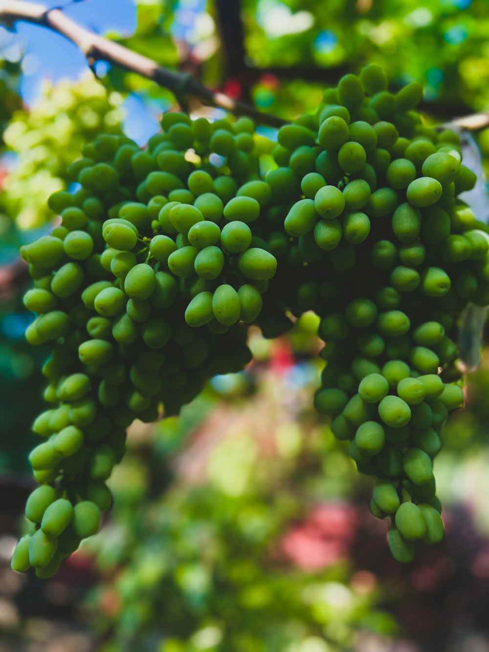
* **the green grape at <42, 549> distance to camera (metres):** 0.274
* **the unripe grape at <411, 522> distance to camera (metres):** 0.263
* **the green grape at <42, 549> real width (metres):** 0.012
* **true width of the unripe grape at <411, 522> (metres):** 0.012
